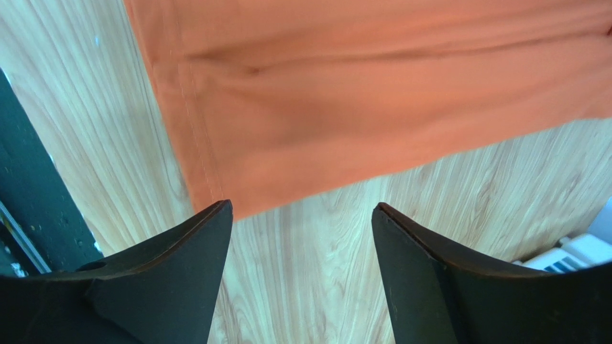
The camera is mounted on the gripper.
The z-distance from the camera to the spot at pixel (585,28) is 26.4 cm.
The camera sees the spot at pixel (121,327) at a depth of 6.3 cm.
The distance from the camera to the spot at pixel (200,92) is 15.6 cm.
